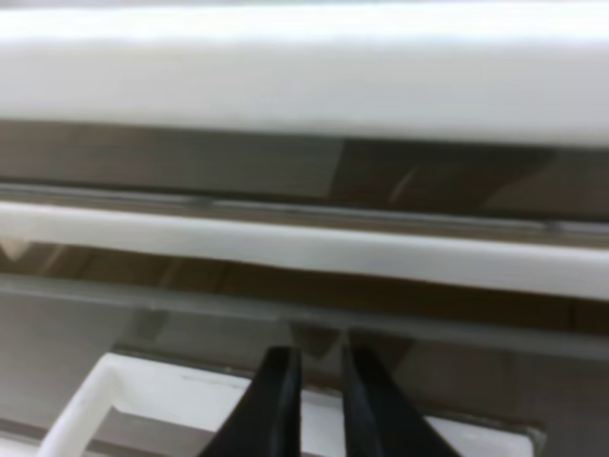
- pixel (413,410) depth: 90 millimetres
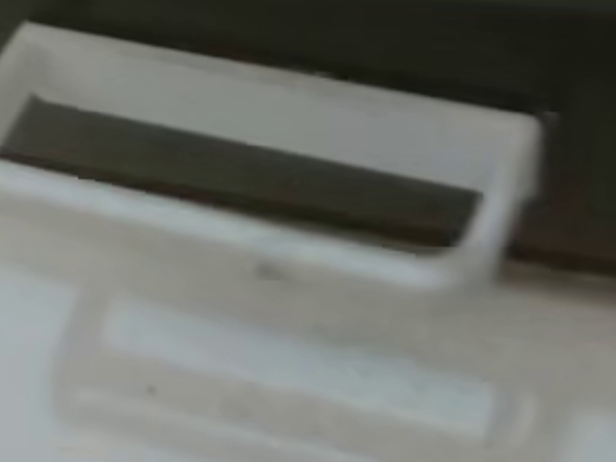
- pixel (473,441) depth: 237 millimetres
